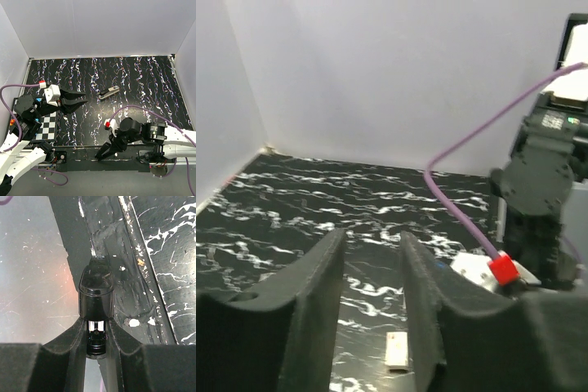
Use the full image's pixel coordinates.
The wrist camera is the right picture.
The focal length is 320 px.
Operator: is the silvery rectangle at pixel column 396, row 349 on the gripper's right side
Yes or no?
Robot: yes
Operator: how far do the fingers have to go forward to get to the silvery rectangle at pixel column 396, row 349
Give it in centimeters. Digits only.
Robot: 5.5
